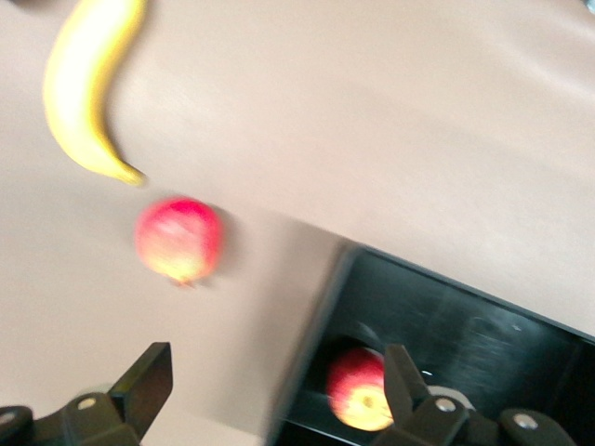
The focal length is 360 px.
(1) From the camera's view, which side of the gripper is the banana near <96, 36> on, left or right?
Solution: left
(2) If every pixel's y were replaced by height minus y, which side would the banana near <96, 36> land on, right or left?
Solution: left
